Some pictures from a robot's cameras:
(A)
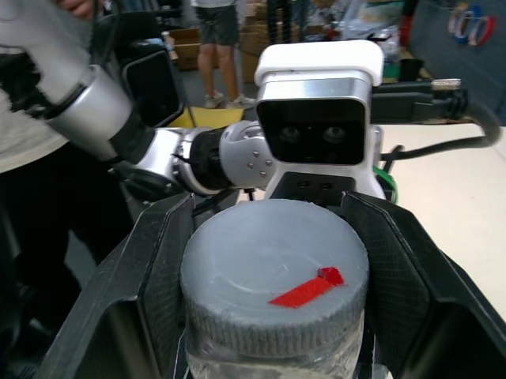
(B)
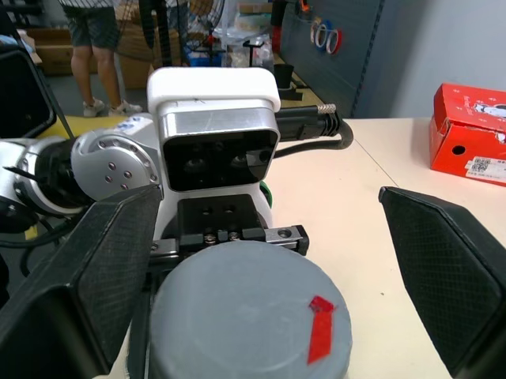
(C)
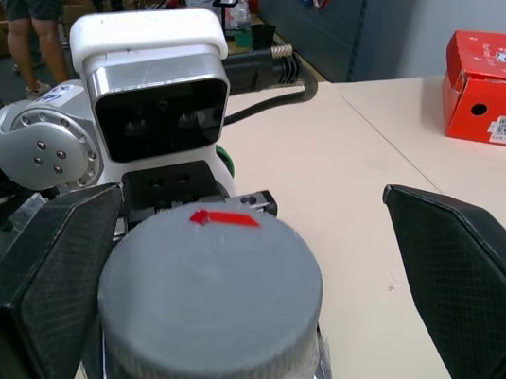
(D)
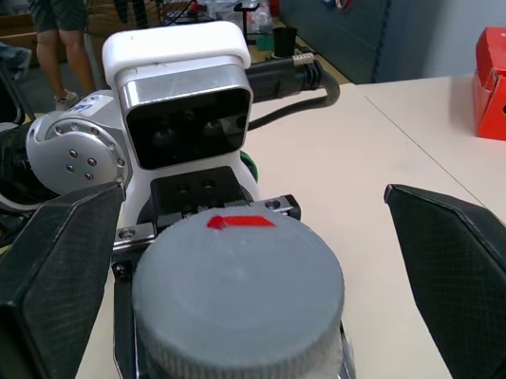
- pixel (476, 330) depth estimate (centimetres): 6.8
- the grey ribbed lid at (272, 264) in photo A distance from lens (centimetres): 7.4
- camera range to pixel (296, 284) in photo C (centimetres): 7.6
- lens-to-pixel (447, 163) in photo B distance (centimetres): 50.9
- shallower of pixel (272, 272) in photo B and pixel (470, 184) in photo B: pixel (272, 272) in photo B
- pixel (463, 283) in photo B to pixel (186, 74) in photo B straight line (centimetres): 10.1
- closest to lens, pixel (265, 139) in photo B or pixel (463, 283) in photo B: pixel (463, 283) in photo B
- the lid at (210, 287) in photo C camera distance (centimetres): 7.3
